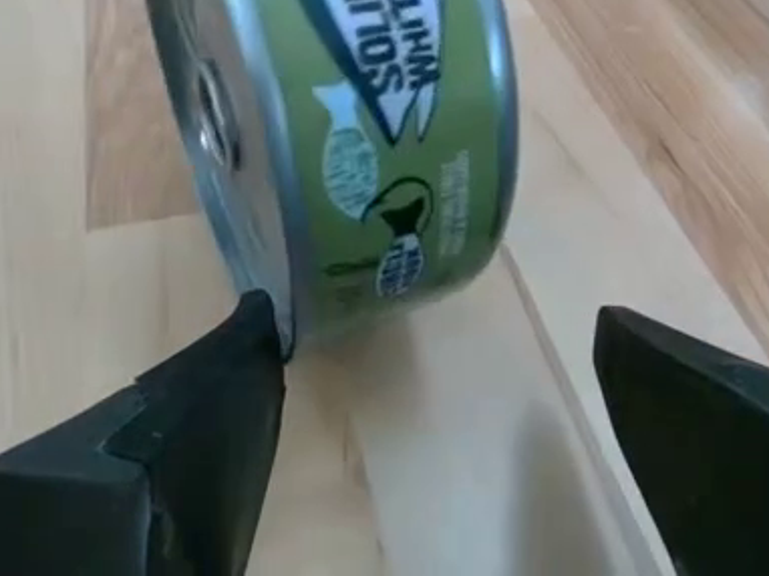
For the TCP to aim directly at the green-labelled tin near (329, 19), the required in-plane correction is 1 in to the left and 2 in up.
